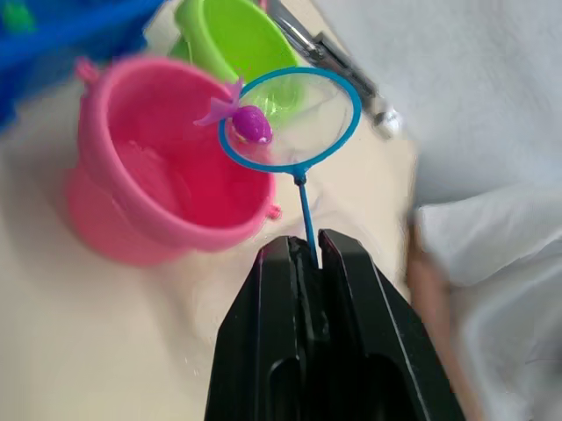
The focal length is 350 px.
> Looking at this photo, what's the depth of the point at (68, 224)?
The camera is 0.208 m from the point at (68, 224).
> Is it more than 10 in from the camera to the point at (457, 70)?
Yes.
